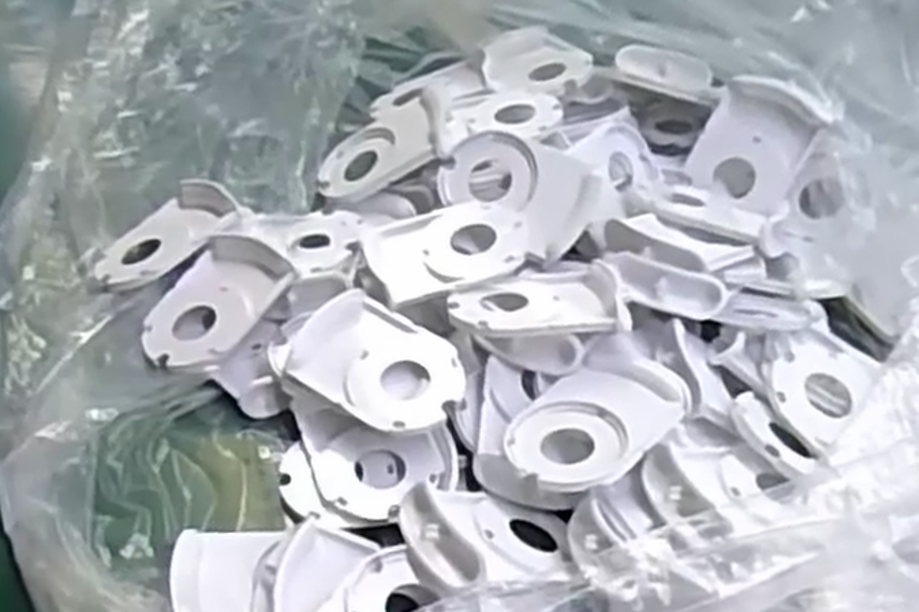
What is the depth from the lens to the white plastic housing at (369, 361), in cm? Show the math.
Opposite edges: (305, 318), (455, 403)
Physical size across the line of sight ~ 8.2 cm
Size in pixels = sqrt((455 - 305)**2 + (403 - 318)**2) = 172 px
Focal length ~ 1060 px
Depth = focal length * physical size / size in pixels = 1060 * 8.2 / 172 = 50.5 cm
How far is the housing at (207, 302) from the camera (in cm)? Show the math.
Opposite edges: (268, 244), (159, 366)
Physical size across the line of sight ~ 8.1 cm
Size in pixels = sqrt((268 - 159)**2 + (366 - 244)**2) = 164 px
Depth = focal length * physical size / size in pixels = 1060 * 8.1 / 164 = 52.4 cm
